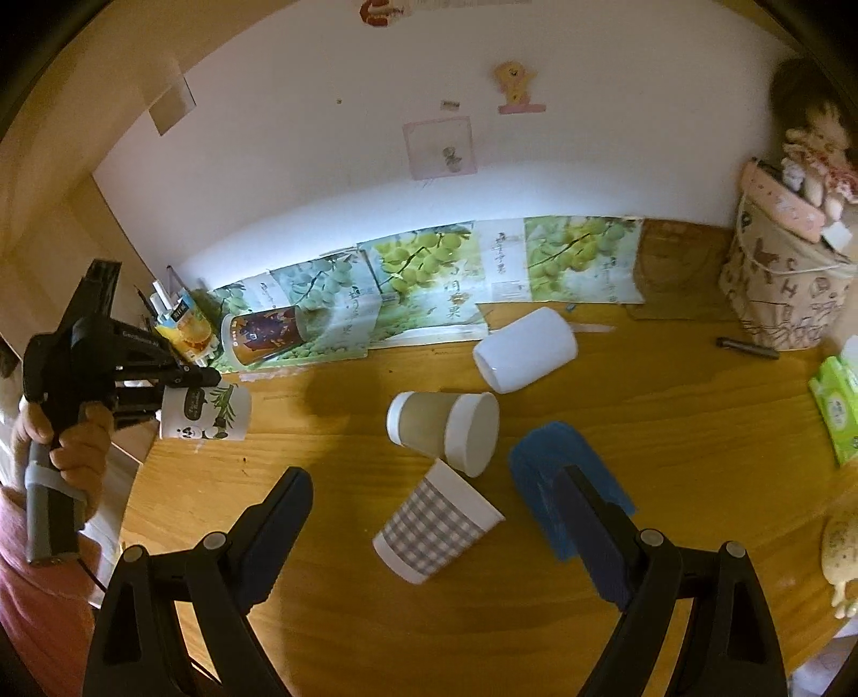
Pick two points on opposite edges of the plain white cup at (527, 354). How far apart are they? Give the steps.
Real size ≈ 6.2 cm
Endpoints: (511, 323), (540, 378)
Size in the image = √((540 − 511)² + (378 − 323)²) = 62 px
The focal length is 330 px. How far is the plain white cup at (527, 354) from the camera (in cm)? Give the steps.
Depth = focal length × real size ÷ size in the image = 330 × 6.2 ÷ 62 = 33.0 cm
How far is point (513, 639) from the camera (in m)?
0.198
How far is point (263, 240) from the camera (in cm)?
39.9
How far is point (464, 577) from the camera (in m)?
0.240
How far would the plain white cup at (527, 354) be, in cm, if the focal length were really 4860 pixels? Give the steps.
Depth = focal length × real size ÷ size in the image = 4860 × 6.2 ÷ 62 = 486.0 cm
